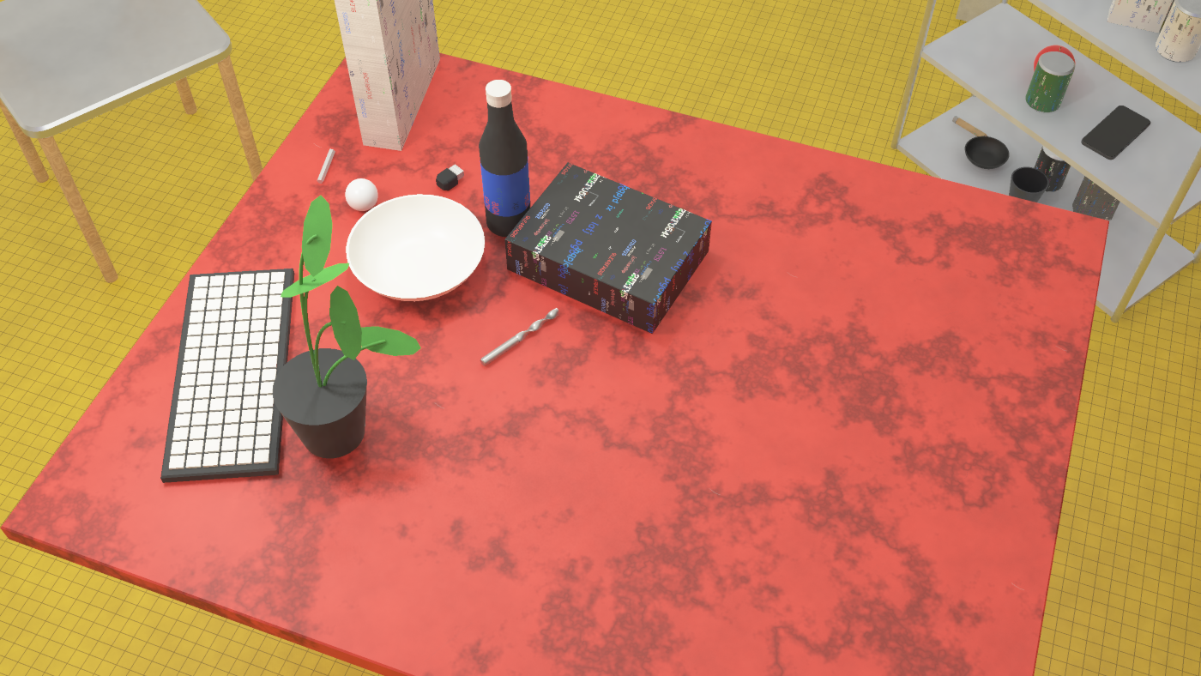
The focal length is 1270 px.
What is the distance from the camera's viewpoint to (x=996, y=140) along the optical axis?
3004 millimetres

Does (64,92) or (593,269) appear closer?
(593,269)

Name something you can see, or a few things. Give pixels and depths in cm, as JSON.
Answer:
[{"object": "bowl", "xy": [415, 247], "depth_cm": 165.8}, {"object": "ball", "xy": [361, 195], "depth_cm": 166.9}]

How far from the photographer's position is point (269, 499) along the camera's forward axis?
56.48 inches

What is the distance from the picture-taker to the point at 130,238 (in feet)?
9.40

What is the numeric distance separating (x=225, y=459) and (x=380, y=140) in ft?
1.74

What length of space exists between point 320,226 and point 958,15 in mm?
2514

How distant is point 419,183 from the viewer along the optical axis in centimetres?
173.3

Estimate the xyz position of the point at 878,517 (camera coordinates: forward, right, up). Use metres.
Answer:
(1.423, 0.311, -0.201)

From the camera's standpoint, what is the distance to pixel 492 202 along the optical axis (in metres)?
1.63

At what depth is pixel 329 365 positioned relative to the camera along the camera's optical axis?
56.35 inches

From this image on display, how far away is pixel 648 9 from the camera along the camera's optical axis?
3358 millimetres

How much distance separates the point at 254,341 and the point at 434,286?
232 mm

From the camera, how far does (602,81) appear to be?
318.5 cm

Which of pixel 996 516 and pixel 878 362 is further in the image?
pixel 878 362

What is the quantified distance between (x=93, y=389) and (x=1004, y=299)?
1.86 meters

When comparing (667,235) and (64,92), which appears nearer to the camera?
(667,235)

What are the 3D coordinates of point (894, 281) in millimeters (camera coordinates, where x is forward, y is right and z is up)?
(1630, 376, 72)
